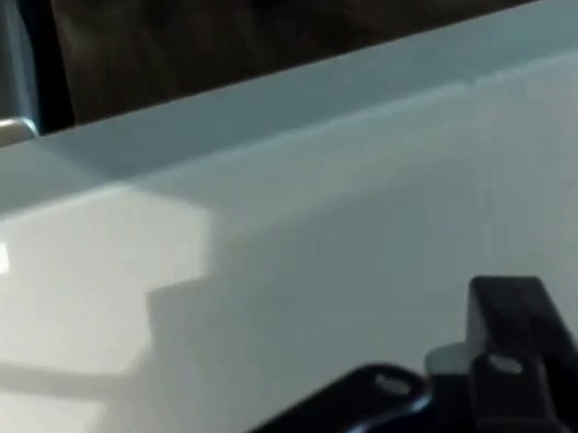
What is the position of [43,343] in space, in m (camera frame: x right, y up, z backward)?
(-0.059, -0.031, -0.200)

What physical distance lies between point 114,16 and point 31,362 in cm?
15.8

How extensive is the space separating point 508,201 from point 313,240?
0.189ft

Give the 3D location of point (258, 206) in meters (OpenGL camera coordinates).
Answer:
(-0.007, 0.002, -0.199)

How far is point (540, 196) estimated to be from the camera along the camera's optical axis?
0.735 feet

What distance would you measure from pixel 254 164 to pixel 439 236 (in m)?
0.060

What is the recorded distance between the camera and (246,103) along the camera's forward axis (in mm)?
203

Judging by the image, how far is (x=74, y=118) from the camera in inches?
10.36

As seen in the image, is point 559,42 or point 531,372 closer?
point 531,372

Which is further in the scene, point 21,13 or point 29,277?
point 21,13

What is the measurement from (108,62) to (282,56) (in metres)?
0.061

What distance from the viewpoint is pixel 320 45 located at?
273mm

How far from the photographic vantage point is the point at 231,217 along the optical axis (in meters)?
0.198

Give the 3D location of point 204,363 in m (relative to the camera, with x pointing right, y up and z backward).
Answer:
(-0.023, -0.040, -0.218)

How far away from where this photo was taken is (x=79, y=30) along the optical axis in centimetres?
30.9

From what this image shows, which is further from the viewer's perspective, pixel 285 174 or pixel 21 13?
pixel 21 13

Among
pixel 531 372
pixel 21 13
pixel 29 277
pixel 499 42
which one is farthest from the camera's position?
pixel 21 13

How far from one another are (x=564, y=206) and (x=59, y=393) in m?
0.148

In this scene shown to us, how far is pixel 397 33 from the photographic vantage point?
0.893ft

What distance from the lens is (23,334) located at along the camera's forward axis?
0.646ft

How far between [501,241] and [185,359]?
0.095 m

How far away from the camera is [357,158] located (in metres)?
0.200

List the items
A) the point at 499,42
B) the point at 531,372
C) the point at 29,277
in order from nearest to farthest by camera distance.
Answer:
the point at 531,372
the point at 29,277
the point at 499,42
